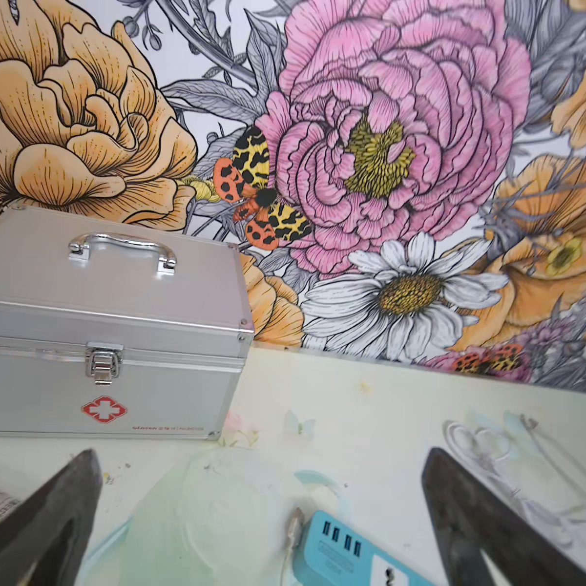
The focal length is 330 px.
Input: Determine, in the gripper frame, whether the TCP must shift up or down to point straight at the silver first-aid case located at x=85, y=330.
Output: down
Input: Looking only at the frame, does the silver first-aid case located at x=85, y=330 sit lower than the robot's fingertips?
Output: no
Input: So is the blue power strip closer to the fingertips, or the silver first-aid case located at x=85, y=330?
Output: silver first-aid case
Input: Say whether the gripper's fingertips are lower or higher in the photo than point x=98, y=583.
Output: higher
